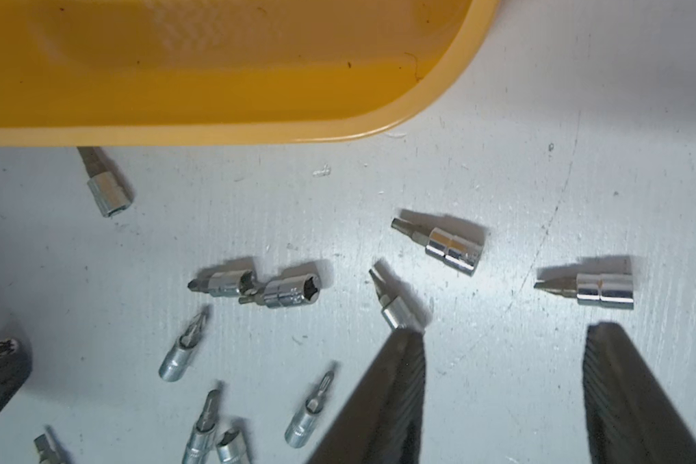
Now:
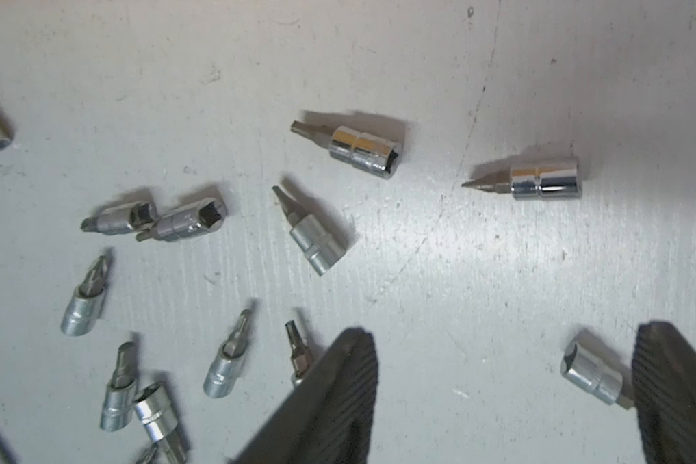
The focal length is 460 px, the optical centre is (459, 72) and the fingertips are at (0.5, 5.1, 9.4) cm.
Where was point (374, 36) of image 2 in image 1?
[467, 156]
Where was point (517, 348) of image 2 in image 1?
[564, 424]
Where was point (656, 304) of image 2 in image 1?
[686, 397]
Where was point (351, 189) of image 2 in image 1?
[434, 277]
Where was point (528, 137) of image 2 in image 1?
[590, 251]
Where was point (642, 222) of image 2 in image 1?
[679, 329]
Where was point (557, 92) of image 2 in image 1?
[617, 218]
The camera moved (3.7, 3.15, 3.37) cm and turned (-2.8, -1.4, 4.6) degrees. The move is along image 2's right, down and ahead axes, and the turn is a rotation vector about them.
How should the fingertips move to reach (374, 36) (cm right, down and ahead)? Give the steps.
Match in image 1: (467, 156)
Lens distortion: small
Corrected for the turn = (467, 156) rotated by (2.8, 1.4, -4.6) degrees = (484, 132)
Shift in x = 484 - 374 = 110 px
Pixels from centre = 484 - 459 = 25 px
Depth = (focal length * move right - pixels from centre * move ahead) / shift = (460 * 3.7 - 25 * 3.37) / 110 = (1702 - 84.25) / 110 = 1617.75 / 110 = 14.7 cm
Right of the camera = (x - centre x) * depth / focal length = (374 - 459) * 14.7 / 460 = -2.7 cm
Down from the camera = (y - centre y) * depth / focal length = (36 - 72) * 14.7 / 460 = -1.2 cm
Offset = (right, down, depth) - fingertips = (-2.7, -1.2, 14.7) - (0.5, 5.1, 9.4) = (-3.2, -6.3, 5.3) cm
Would the fingertips close on that exact spot? no
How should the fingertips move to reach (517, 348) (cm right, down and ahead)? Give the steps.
Match in image 1: (564, 424)
Lens distortion: small
Corrected for the turn = (564, 424) rotated by (2.8, 1.4, -4.6) degrees = (598, 382)
Shift in x = 598 - 517 = 81 px
Pixels from centre = 598 - 459 = 139 px
Depth = (focal length * move right - pixels from centre * move ahead) / shift = (460 * 3.7 - 139 * 3.37) / 81 = (1702 - 468.43) / 81 = 1233.57 / 81 = 15.2 cm
Right of the camera ~ 1.9 cm
Down from the camera ~ 8.5 cm
Offset = (right, down, depth) - fingertips = (1.9, 8.5, 15.2) - (0.5, 5.1, 9.4) = (1.4, 3.4, 5.8) cm
Would the fingertips close on that exact spot? no
